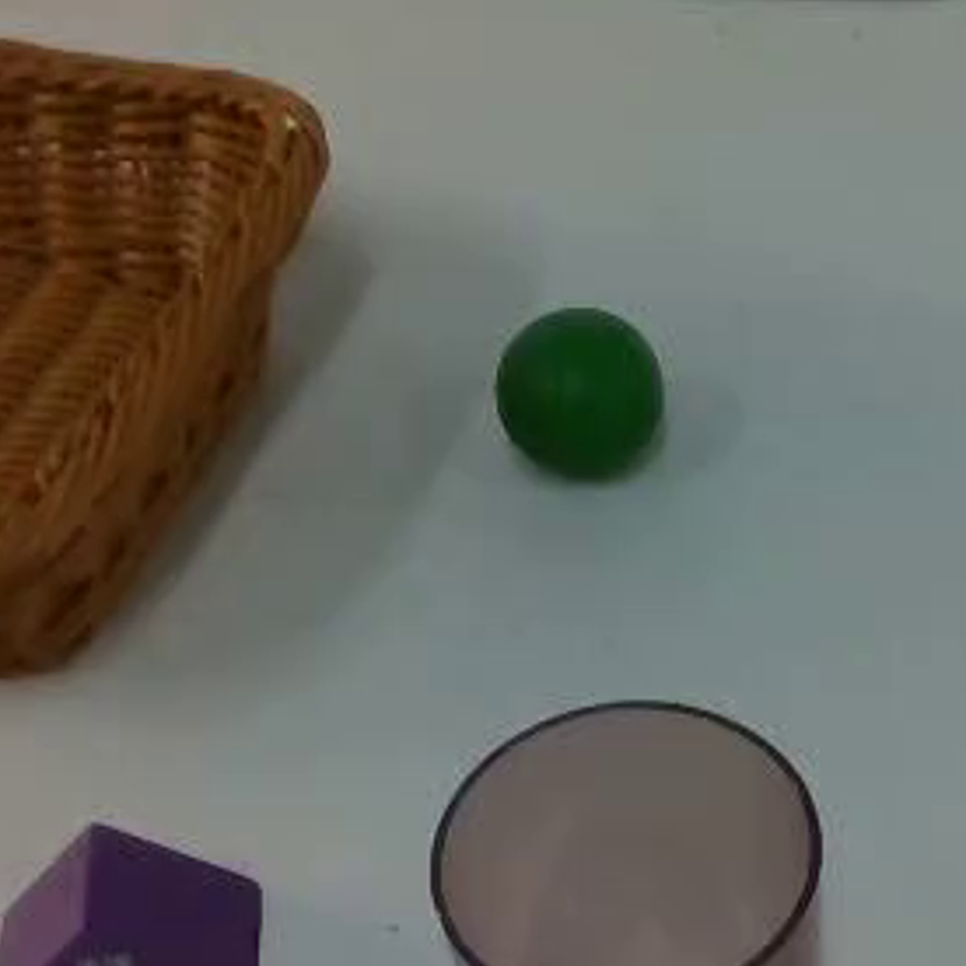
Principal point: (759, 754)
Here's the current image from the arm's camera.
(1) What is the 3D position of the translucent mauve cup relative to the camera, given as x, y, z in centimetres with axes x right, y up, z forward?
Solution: (-2.6, -4.2, 43.6)
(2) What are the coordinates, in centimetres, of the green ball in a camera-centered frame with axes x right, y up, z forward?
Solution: (-4.7, 9.4, 55.4)
